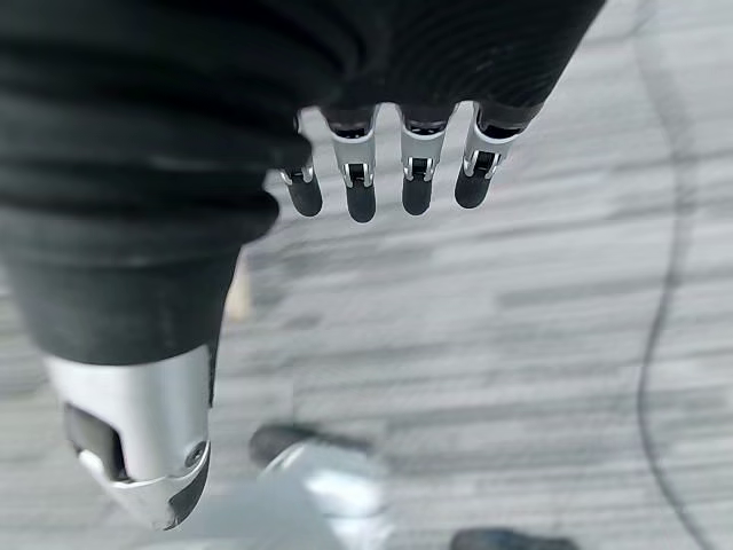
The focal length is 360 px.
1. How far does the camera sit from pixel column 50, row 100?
The distance between the lens and pixel column 50, row 100 is 41mm.
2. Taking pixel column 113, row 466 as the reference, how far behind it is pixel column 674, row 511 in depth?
Taking pixel column 113, row 466 as the reference, pixel column 674, row 511 is farther away by 435mm.
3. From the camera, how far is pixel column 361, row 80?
The estimated depth of pixel column 361, row 80 from the camera is 76mm.
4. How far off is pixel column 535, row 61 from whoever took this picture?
From the viewpoint of this photo, pixel column 535, row 61 is 70mm away.
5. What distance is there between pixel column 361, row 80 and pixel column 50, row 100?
Going straight from pixel column 361, row 80 to pixel column 50, row 100 covers 56mm.
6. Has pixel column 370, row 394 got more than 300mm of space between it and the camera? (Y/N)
Y
